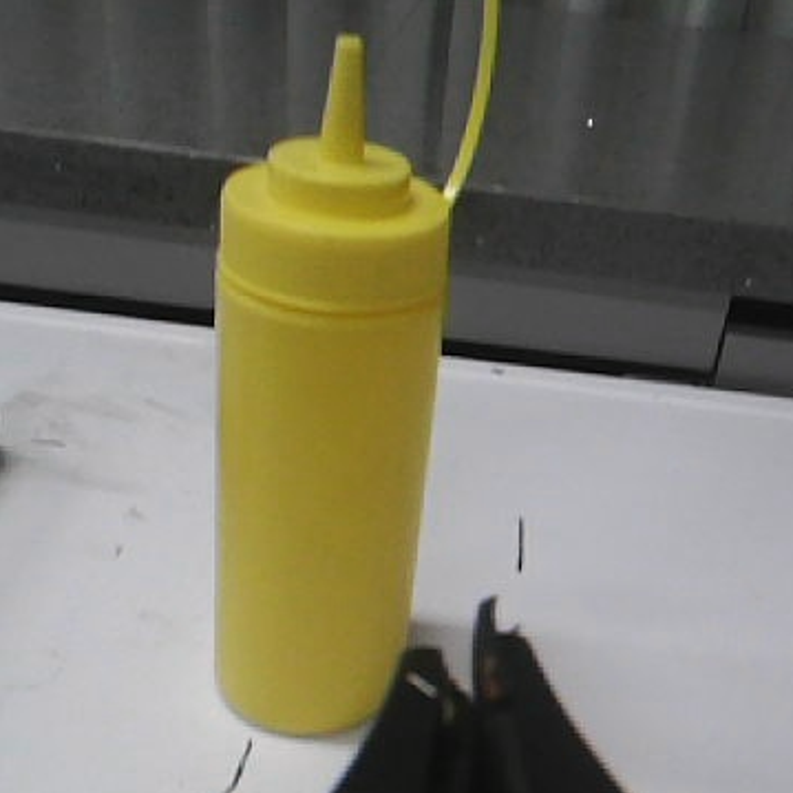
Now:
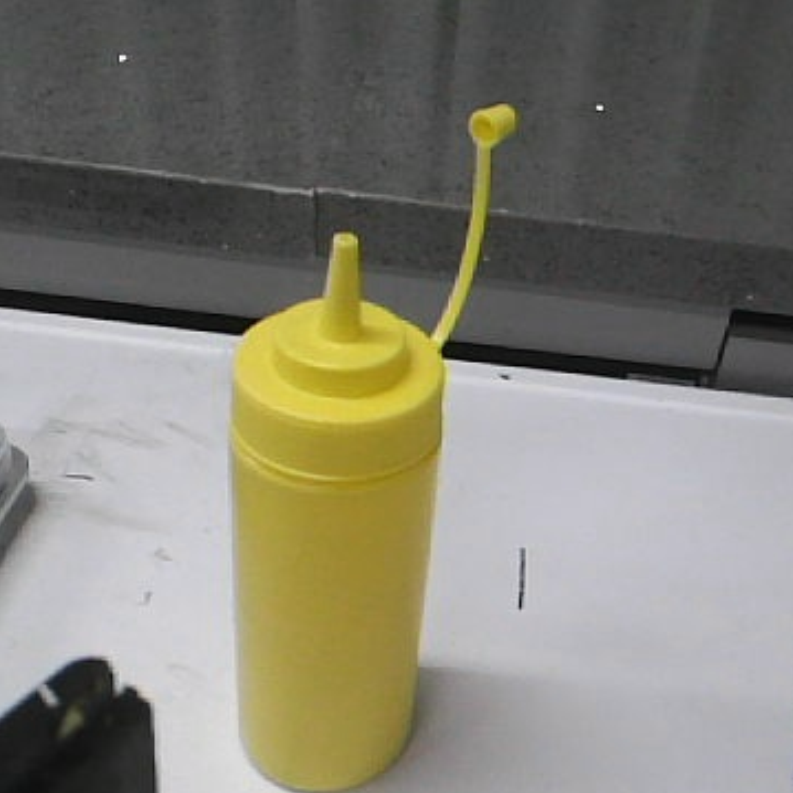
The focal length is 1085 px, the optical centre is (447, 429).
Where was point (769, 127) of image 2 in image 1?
[759, 144]
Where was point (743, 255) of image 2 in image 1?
[742, 237]
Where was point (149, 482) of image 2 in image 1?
[124, 448]
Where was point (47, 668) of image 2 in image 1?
[4, 612]
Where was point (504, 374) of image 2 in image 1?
[497, 369]
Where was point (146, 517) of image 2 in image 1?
[120, 479]
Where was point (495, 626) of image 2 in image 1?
[494, 586]
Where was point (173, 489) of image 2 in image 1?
[149, 454]
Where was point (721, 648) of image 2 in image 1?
[736, 611]
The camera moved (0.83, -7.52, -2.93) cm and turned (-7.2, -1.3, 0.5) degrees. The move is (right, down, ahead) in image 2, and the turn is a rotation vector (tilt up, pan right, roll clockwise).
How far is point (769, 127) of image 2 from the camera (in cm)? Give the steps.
Match in image 1: (759, 144)
Lens distortion: small
With the camera's turn undone = (759, 144) rotated by (7.2, 1.3, -0.5) degrees = (797, -13)
Shift in y = -13 - 127 = -140 px
Pixels from centre = -13 - 429 = -442 px
Depth = (focal length * move down - pixels from centre * move ahead) / shift = (1085 * (-7.52) - (-442) * (-2.93)) / (-140) = (-8159.2 - 1295.06) / (-140) = -9454.26 / (-140) = 67.5 cm
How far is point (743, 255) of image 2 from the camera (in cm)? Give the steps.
Match in image 1: (742, 237)
Lens distortion: small
With the camera's turn undone = (742, 237) rotated by (7.2, 1.3, -0.5) degrees = (776, 88)
Shift in y = 88 - 255 = -167 px
Pixels from centre = 88 - 429 = -341 px
Depth = (focal length * move down - pixels from centre * move ahead) / shift = (1085 * (-7.52) - (-341) * (-2.93)) / (-167) = (-8159.2 - 999.13) / (-167) = -9158.33 / (-167) = 54.8 cm
